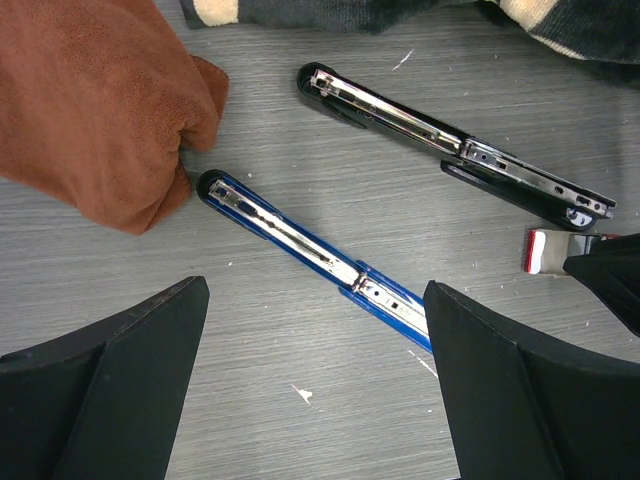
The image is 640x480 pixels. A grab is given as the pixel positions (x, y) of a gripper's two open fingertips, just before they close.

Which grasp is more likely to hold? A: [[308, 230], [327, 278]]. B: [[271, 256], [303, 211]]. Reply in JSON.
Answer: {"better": "B", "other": "too_narrow"}

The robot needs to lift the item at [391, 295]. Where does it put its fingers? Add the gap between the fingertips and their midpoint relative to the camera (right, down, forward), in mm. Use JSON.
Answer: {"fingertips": [[308, 282], [340, 235]], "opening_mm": 46, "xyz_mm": [4, 14, 321]}

